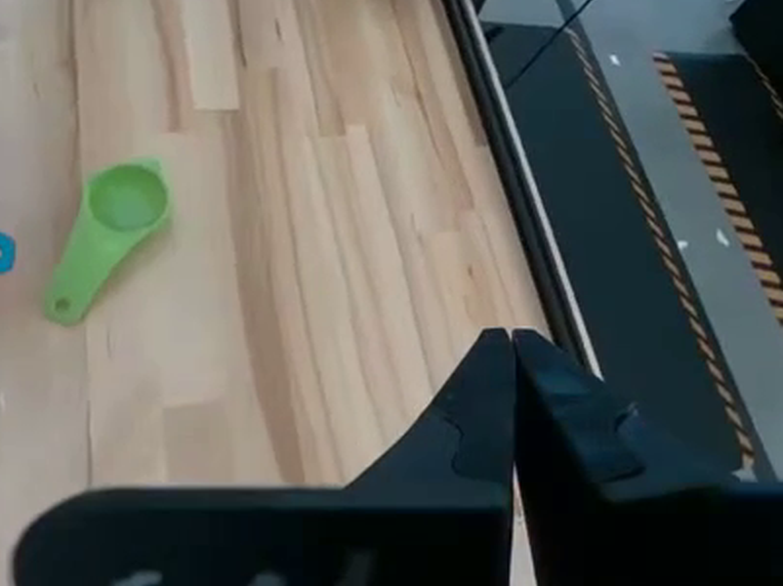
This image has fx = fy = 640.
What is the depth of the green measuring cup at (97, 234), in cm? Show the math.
Real size ≈ 12.6 cm
Edge pixels: (45, 294), (158, 165)
Size in pixels = √((158 - 45)² + (294 - 165)²) = 171 px
Distance from the camera = focal length · real size / size in pixels = 640 · 12.6 / 171 = 47.2 cm
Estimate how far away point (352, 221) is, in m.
0.588
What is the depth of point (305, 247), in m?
0.560
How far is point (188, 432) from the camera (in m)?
0.461
